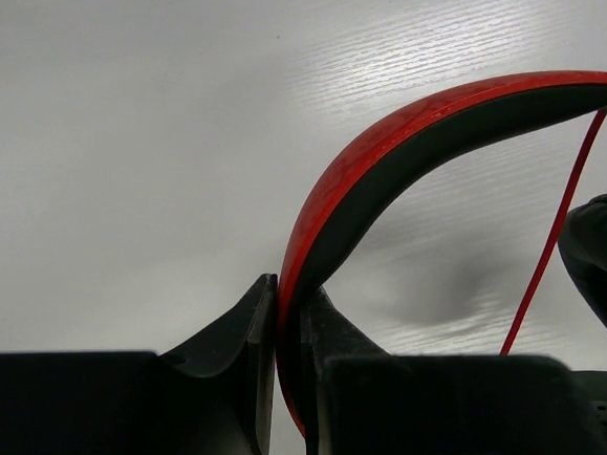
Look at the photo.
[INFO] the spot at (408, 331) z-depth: 27.2 centimetres
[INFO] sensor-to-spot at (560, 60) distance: 25.3 centimetres
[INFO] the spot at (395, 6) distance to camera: 25.7 centimetres
